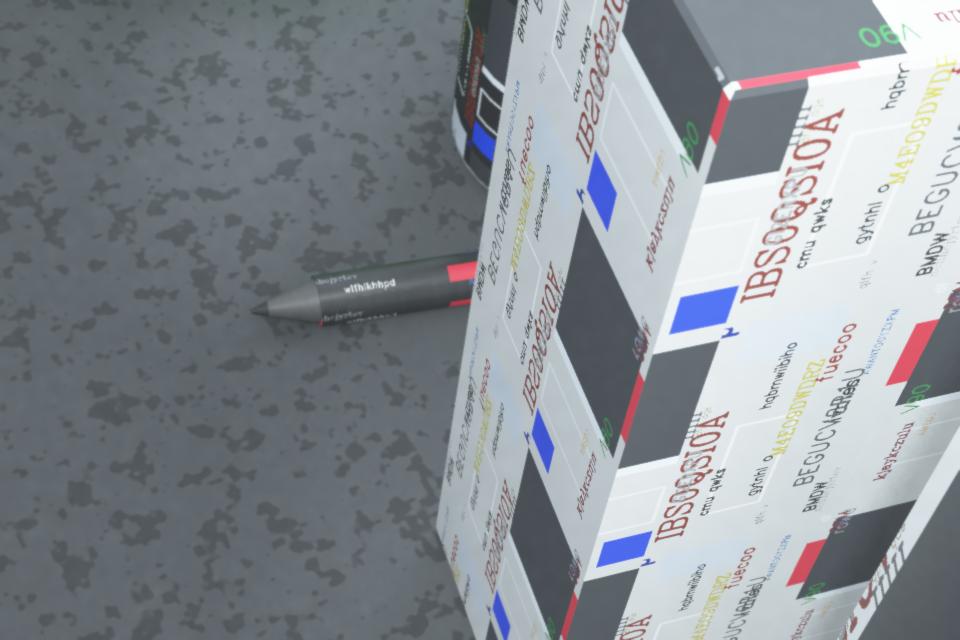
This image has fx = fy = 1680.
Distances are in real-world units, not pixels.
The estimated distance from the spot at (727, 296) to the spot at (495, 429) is 10 centimetres.
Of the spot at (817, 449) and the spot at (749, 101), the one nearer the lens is the spot at (749, 101).
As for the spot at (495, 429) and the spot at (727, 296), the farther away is the spot at (495, 429).
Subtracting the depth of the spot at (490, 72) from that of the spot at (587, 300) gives -16 centimetres.
